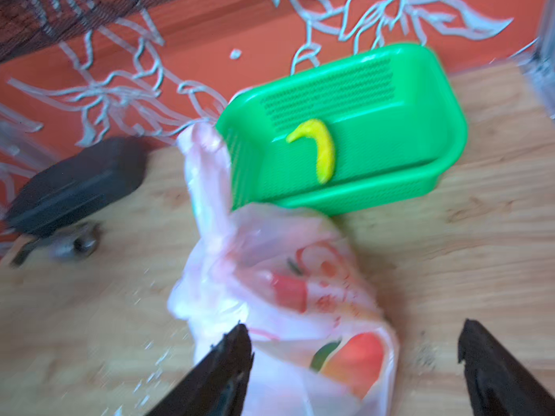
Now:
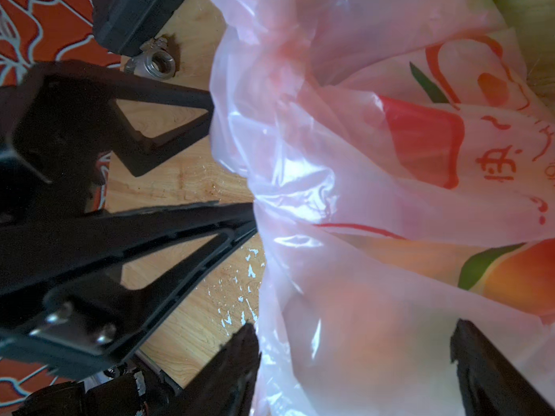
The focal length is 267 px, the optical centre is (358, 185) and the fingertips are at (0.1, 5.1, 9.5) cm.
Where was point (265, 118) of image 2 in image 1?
[217, 283]
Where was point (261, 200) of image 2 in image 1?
[204, 322]
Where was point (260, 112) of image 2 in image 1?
[215, 280]
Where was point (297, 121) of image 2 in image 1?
[231, 284]
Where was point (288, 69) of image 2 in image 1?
[229, 261]
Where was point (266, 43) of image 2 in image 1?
[222, 252]
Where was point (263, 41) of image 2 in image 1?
[221, 252]
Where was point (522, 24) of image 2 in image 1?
[353, 235]
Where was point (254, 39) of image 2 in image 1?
[217, 251]
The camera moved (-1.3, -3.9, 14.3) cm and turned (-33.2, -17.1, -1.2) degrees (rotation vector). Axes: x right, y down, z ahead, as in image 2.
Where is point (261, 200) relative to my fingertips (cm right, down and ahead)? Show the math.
In image 1: (204, 322)
Lens distortion: small, but non-square pixels can throw off triangulation
Estimated depth: about 9.4 cm
Right of the camera = (x - centre x) * depth / focal length = (261 - 358) * 9.4 / 267 = -3.4 cm
Down from the camera = (y - centre y) * depth / focal length = (200 - 185) * 9.4 / 267 = 0.5 cm
From the fingertips = (right, down, depth) - fingertips = (-3.4, 0.5, 9.4) - (0.1, 5.1, 9.5) = (-3.5, -4.6, -0.1) cm
Between the fingers? no
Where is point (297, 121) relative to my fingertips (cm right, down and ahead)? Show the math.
In image 1: (231, 284)
Lens distortion: small, but non-square pixels can throw off triangulation
Estimated depth: about 8.2 cm
Right of the camera: about -1.9 cm
Down from the camera: about -1.8 cm
From the fingertips = (right, down, depth) - fingertips = (-1.9, -1.8, 8.2) - (0.1, 5.1, 9.5) = (-2.0, -6.9, -1.3) cm
Between the fingers? no
